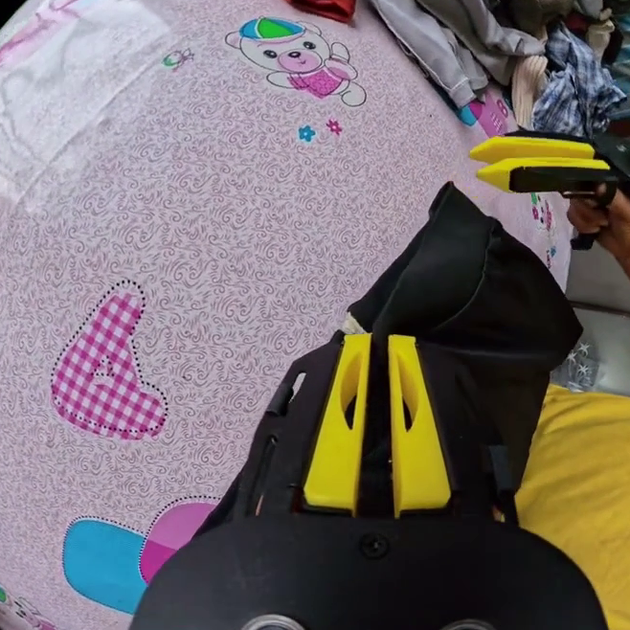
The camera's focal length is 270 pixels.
Under 64 cm from the camera, the spot at (404, 118)? Format: JSON -> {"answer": true}
Compute the depth of the spot at (487, 204) in camera coordinates. Answer in cm. Roughly is fine. Format: JSON -> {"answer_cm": 38}
Is it more than 8 cm from the camera to the spot at (185, 272)? Format: JSON -> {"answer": true}
Depth comparison between the spot at (301, 464) and the spot at (191, 253): which is farther? Format: JSON -> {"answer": "spot at (191, 253)"}
Which is closest to the camera between the spot at (219, 419) and the spot at (416, 210)? Format: JSON -> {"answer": "spot at (219, 419)"}
